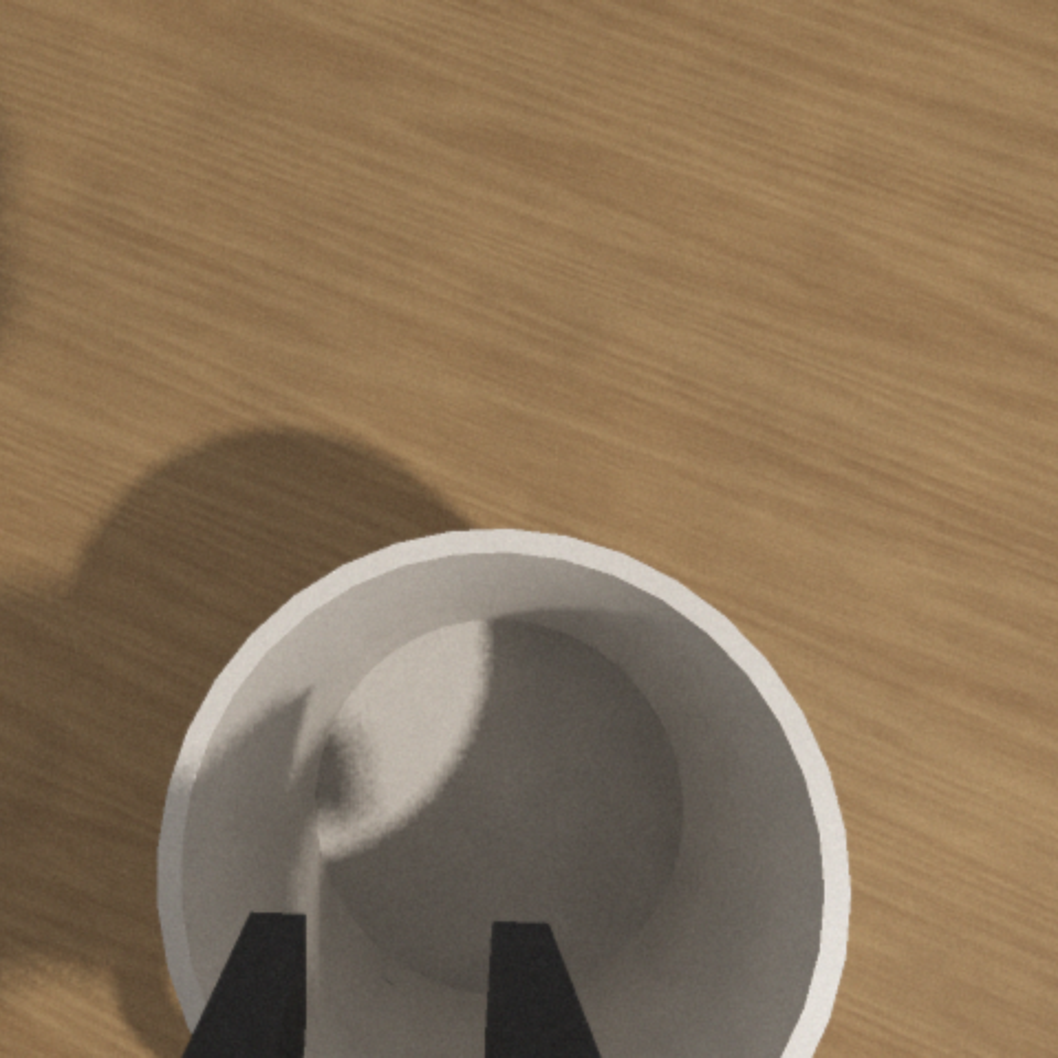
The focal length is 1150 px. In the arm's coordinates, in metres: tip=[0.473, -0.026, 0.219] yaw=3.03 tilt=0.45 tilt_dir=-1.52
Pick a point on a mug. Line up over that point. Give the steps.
Mug: pixel (512, 807)
Where the gripper would land: (450, 840)
Offset right in the image ~ 0.012 m
Offset up in the image ~ 0.007 m
Image right, in the arm's axes = (cos(yaw), sin(yaw)) = (cos(3.03), sin(3.03)) = (-0.994, 0.111)
Image up, in the arm's axes = (-sin(yaw), cos(yaw)) = (-0.111, -0.994)
Move = offset right * image right + offset up * image up = 0.012 * (-0.994, 0.111) + 0.007 * (-0.111, -0.994) = (-0.013, -0.006) m
New position = tip + move = (0.473, -0.026) + (-0.013, -0.006) = (0.460, -0.032) m
Length of the move = sqrt((-0.013)**2 + (-0.006)**2) = 0.014 m
Lined up before the move (within 0.02 m)? 0.014 < 0.02, so yes
